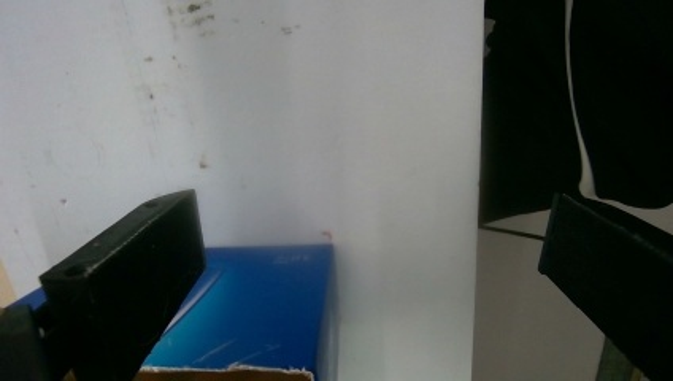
Q: What's the distance from my viewpoint to the spot at (370, 53)? Reply in plain English.
A: Roughly 289mm.
Q: What's the distance from my viewpoint to the spot at (292, 103)? Reply in plain English.
A: Roughly 305mm.
Q: What's the distance from my viewpoint to the spot at (445, 211)? Reply in plain English.
A: Roughly 325mm.
Q: What's the distance from my viewpoint to the spot at (70, 102)? Reply in plain English.
A: Roughly 316mm.
Q: What's the distance from my viewpoint to the spot at (472, 246)? Reply in plain English.
A: Roughly 334mm.
Q: What's the distance from my viewpoint to the spot at (291, 170)? Reply in plain English.
A: Roughly 322mm.
Q: Depth of the spot at (134, 119) from the viewer? Reply in plain English.
A: It's roughly 317mm from the lens.
Q: The spot at (70, 102) to the spot at (445, 211), how far? Reply in plain English.
A: ~364mm
